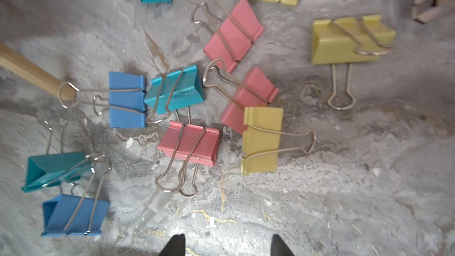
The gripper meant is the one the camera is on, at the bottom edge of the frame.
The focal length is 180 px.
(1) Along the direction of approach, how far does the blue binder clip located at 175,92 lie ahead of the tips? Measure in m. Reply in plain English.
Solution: The blue binder clip located at 175,92 is 0.104 meters ahead.
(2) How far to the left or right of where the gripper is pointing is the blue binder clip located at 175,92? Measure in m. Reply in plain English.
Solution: Just about 0.049 meters left.
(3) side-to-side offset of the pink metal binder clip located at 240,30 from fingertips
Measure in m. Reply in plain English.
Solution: Something like 0.010 meters right.
